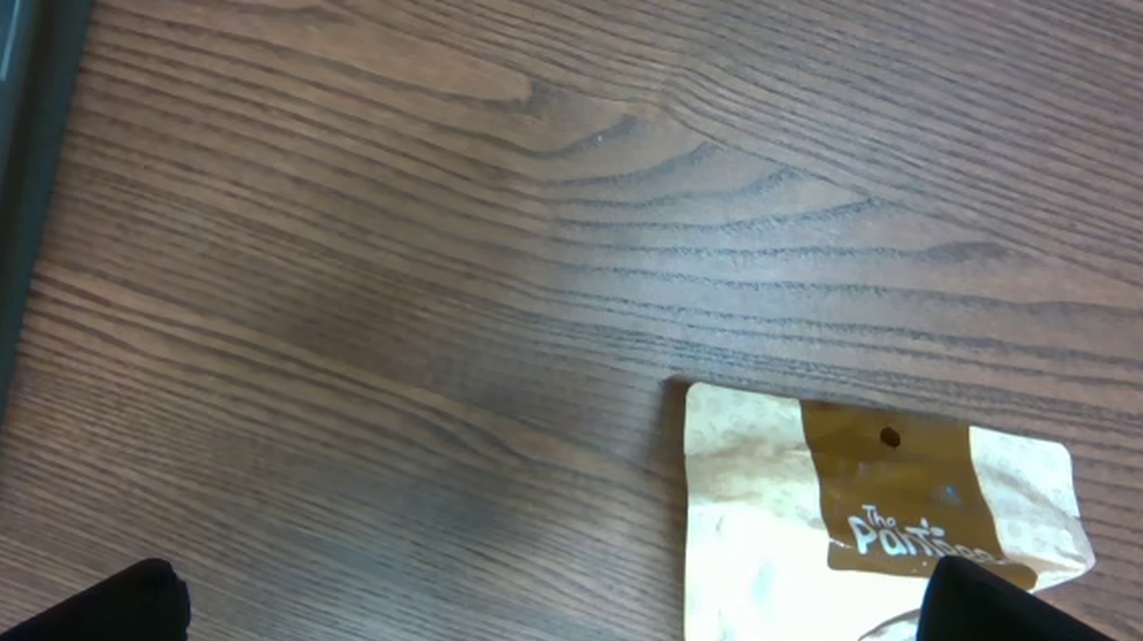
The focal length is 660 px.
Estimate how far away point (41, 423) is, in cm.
26.0
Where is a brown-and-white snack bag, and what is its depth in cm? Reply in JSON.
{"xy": [844, 494], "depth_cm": 24.1}
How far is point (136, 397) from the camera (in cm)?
25.8
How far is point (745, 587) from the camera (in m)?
0.248
